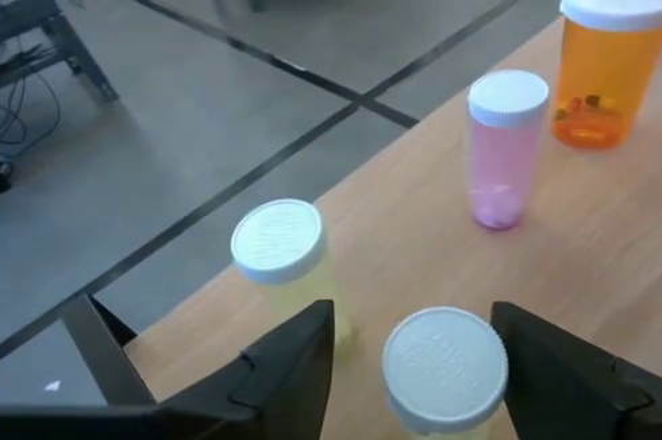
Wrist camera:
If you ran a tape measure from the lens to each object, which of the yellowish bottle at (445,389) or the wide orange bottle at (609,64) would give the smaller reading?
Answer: The yellowish bottle
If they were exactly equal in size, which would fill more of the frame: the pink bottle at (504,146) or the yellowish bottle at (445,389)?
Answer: The yellowish bottle
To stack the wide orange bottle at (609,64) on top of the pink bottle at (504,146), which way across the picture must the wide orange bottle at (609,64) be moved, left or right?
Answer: Left
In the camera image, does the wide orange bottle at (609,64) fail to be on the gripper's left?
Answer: Yes
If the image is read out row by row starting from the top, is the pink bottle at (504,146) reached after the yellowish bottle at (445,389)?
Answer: No
